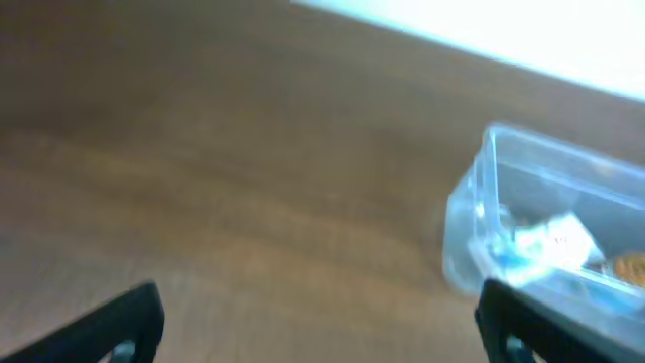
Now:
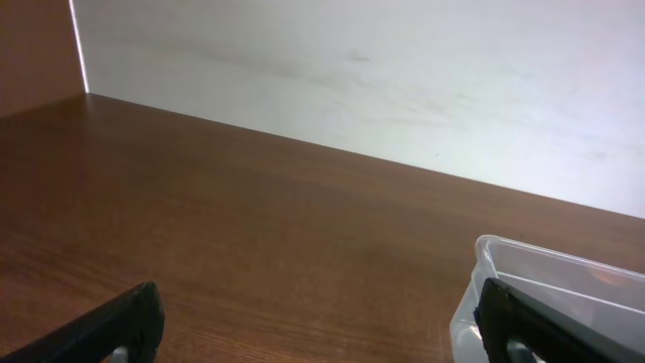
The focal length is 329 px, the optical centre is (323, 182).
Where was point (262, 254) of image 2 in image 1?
[285, 127]
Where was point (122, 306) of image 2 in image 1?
on the gripper
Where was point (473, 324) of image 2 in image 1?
[468, 199]
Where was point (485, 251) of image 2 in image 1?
[490, 142]
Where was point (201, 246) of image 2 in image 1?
[228, 117]
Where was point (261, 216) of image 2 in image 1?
[284, 89]
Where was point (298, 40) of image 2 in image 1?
out of view
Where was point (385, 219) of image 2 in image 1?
[405, 97]
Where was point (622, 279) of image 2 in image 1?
[615, 174]
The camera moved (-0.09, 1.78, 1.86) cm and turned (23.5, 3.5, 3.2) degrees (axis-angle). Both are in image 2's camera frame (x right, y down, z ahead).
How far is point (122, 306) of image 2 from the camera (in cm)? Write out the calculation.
Same point in image 1: it moves with the camera, so can't triangulate
Depth ~ 7.7 cm
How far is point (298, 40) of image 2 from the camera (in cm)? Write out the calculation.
Same point in image 1: out of view, so can't triangulate
Depth ~ 56.1 cm
